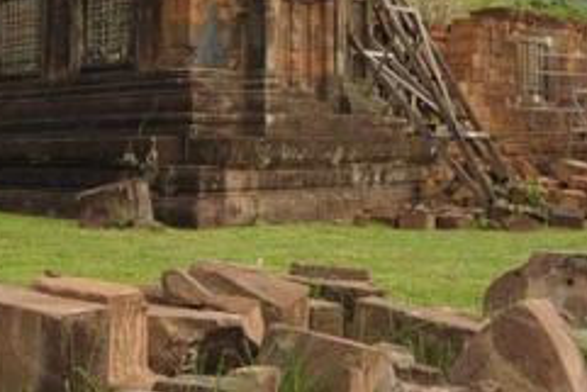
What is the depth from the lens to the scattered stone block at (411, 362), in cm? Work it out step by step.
Opposite edges: (373, 344), (436, 383)
Actual span parallel to the image plane ≈ 26.4 cm
Span in the image = sqrt((436 - 373)^2 + (383 - 344)^2) = 74 px
Focal length ≈ 1170 px
Distance from the camera = focal length * actual span / span in the image = 1170 * 26.4 / 74 = 417.4 cm
